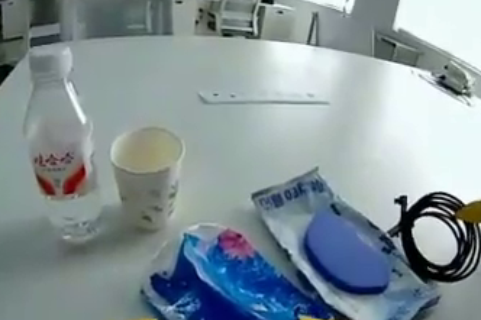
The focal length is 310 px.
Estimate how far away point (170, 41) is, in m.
0.92
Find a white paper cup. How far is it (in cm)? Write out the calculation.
Position in the image: (147, 155)
Endpoints: (147, 128), (147, 229)
Span in the image = 229 - 128 = 101 px
True span ≈ 9.8 cm
Distance = focal length · true span / span in the image = 310 · 9.8 / 101 = 30.1 cm
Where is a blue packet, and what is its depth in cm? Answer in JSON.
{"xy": [216, 293], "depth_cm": 22.5}
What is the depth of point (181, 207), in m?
0.33
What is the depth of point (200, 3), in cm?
320.3
